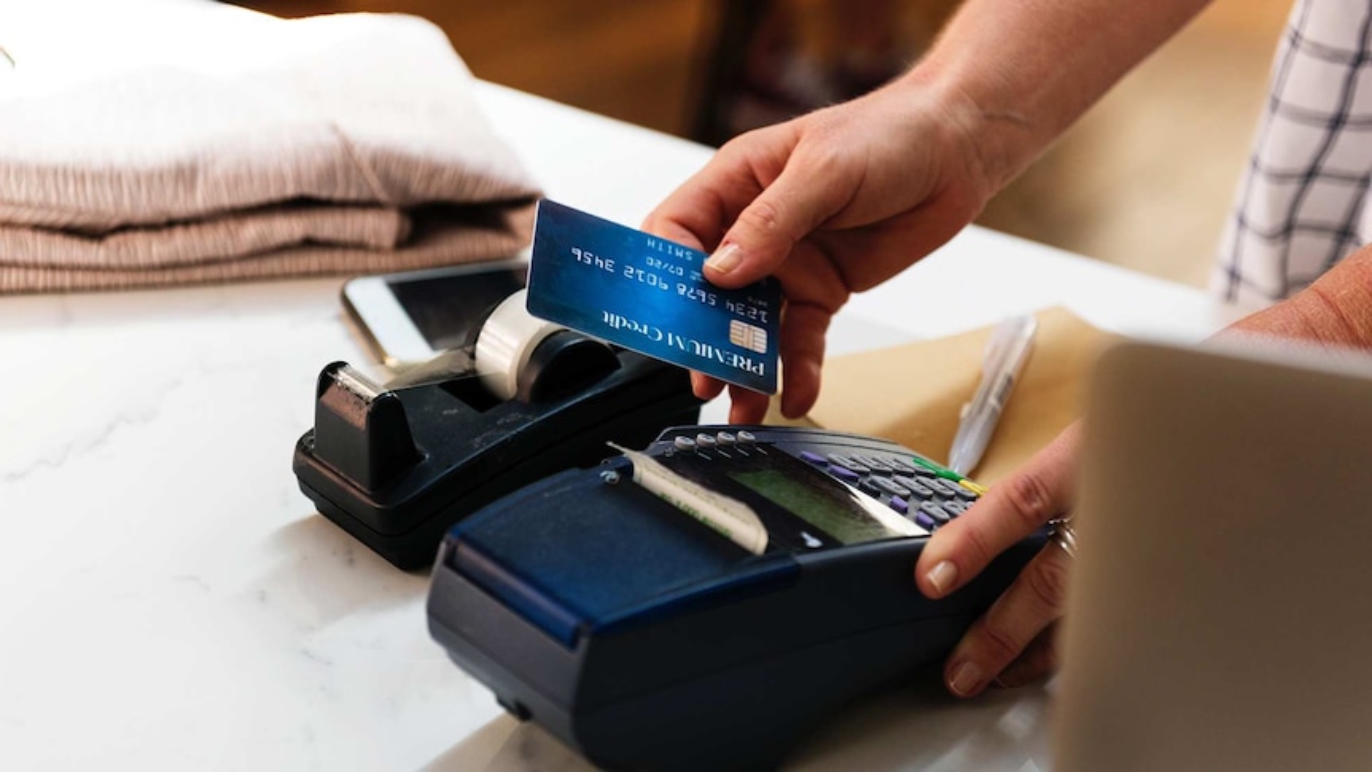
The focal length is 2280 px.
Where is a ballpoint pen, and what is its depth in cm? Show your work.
Pixel: (992, 390)
Edges: (957, 471), (1025, 314)
Size in the image = sqrt((1025 - 957)**2 + (471 - 314)**2) = 171 px
True size ~ 7.1 cm
Distance from the camera = focal length * true size / size in the image = 2280 * 7.1 / 171 = 94.7 cm
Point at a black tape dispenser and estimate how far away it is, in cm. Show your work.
Pixel: (475, 427)
Edges: (303, 484), (682, 370)
Size in the image = sqrt((682 - 303)**2 + (484 - 370)**2) = 396 px
True size ~ 14.4 cm
Distance from the camera = focal length * true size / size in the image = 2280 * 14.4 / 396 = 82.9 cm
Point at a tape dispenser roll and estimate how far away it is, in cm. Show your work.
Pixel: (508, 344)
Edges: (491, 392), (527, 290)
Size in the image = sqrt((527 - 491)**2 + (392 - 290)**2) = 108 px
True size ~ 4.1 cm
Distance from the camera = focal length * true size / size in the image = 2280 * 4.1 / 108 = 86.6 cm
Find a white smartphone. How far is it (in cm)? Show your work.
Pixel: (428, 308)
Edges: (355, 327), (526, 279)
Size in the image = sqrt((526 - 355)**2 + (327 - 279)**2) = 178 px
True size ~ 7.6 cm
Distance from the camera = focal length * true size / size in the image = 2280 * 7.6 / 178 = 97.3 cm
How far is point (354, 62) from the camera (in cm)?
107.2
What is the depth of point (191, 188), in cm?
98.3
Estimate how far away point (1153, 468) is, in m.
0.576
